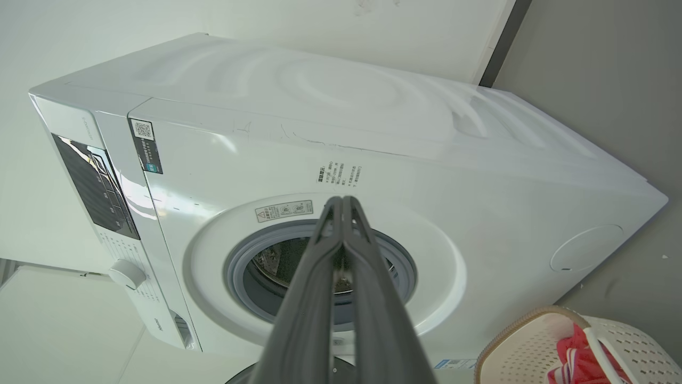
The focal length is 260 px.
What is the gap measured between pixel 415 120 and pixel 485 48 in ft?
1.926

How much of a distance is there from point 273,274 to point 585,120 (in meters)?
0.762

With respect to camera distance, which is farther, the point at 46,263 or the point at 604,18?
the point at 46,263

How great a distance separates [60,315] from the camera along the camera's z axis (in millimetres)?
1102

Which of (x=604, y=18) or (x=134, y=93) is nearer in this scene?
(x=134, y=93)

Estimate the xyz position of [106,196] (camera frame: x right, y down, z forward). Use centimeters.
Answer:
(-30.9, 1.0, 34.0)

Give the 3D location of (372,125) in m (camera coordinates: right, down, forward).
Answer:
(0.044, -0.086, 0.356)

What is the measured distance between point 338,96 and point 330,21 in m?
0.452

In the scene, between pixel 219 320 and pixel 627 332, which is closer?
pixel 627 332

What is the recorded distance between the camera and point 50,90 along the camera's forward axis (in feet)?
0.895

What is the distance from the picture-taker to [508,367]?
1.689 ft

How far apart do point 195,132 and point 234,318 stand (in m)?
0.440

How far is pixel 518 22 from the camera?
731 millimetres

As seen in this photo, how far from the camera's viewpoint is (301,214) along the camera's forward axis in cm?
37.5

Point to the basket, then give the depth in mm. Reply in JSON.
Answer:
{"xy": [532, 346], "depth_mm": 480}

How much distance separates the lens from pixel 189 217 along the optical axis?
350mm

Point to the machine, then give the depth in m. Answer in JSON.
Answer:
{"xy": [373, 133], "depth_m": 0.335}

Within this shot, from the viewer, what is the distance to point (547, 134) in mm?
489

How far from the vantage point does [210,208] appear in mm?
340
